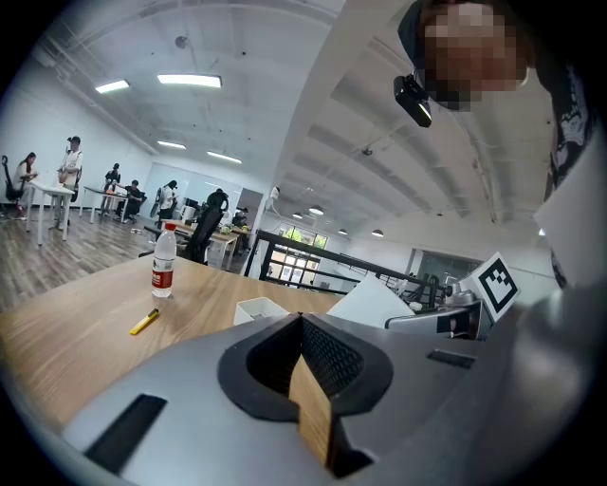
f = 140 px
Measured in 3D, the distance from the spot at pixel <194, 225> to the spot at pixel <304, 210> is 4.63 m.
Seen from the camera, the spot at pixel <304, 210> lies at a depth of 5.87 m.
The spot at pixel <416, 203> has a depth from the camera of 4.14 m.
The estimated depth of the spot at pixel <305, 166> from the camera is 4.37 m.
The distance between the lens and the spot at pixel <194, 225> is 1.69 m.
